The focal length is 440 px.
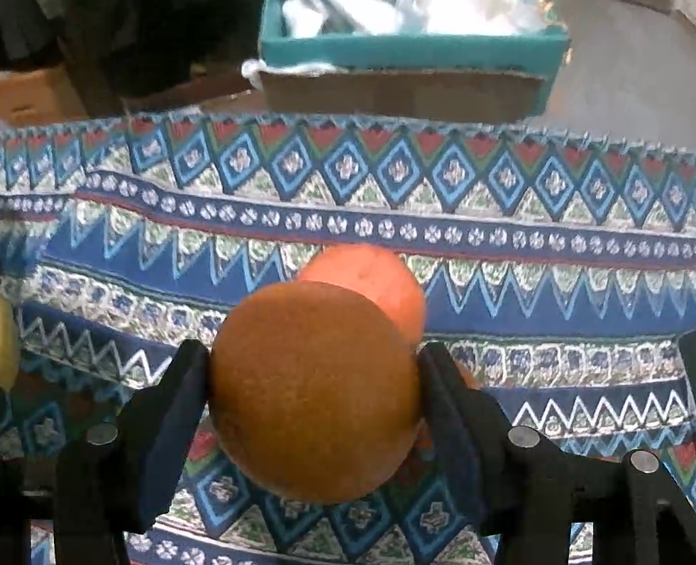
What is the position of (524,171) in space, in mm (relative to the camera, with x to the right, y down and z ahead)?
(119, -71, 269)

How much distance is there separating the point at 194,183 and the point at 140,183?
0.038m

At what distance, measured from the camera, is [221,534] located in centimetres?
18.6

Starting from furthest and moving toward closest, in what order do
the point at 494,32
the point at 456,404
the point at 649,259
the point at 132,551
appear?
1. the point at 494,32
2. the point at 649,259
3. the point at 132,551
4. the point at 456,404

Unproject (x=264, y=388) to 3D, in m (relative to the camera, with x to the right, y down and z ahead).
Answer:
(-0.019, 0.026, 0.101)

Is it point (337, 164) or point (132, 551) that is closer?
point (132, 551)

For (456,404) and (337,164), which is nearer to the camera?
(456,404)

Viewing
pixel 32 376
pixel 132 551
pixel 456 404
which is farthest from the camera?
pixel 32 376

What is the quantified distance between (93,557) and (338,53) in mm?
451

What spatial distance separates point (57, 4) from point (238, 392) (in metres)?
0.650

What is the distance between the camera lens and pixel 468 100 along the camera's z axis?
18.22 inches

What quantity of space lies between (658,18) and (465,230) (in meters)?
1.651

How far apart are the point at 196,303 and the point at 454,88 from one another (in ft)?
1.211

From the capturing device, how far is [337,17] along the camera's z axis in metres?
0.449

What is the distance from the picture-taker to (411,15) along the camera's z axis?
42.3 centimetres

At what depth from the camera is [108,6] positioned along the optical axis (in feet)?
1.372

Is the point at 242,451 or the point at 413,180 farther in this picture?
the point at 413,180

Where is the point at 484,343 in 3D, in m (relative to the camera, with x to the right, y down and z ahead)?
(0.077, 0.035, 0.237)

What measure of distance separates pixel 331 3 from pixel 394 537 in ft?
1.706

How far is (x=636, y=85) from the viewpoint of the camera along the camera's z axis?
0.899 meters

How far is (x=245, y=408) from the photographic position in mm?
102

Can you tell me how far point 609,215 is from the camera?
0.848 feet

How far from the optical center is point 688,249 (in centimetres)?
24.8
